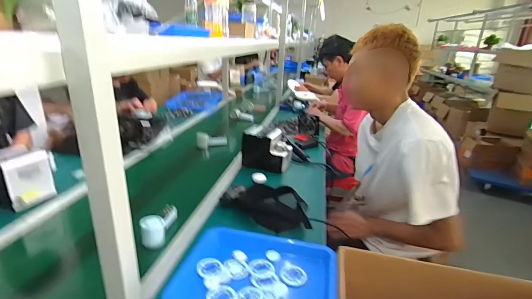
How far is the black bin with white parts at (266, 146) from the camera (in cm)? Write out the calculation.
Edges: (241, 149), (292, 149)
Physical size ≈ 20.5 cm
Size in the image = 292 − 241 = 51 px
Focal length ≈ 300 px
Distance = focal length × physical size / size in the image = 300 × 20.5 / 51 = 120.6 cm
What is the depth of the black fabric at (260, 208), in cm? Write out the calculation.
Edges: (220, 203), (306, 210)
Physical size ≈ 26.5 cm
Size in the image = √((306 − 220)² + (210 − 203)²) = 86 px
Distance = focal length × physical size / size in the image = 300 × 26.5 / 86 = 92.4 cm
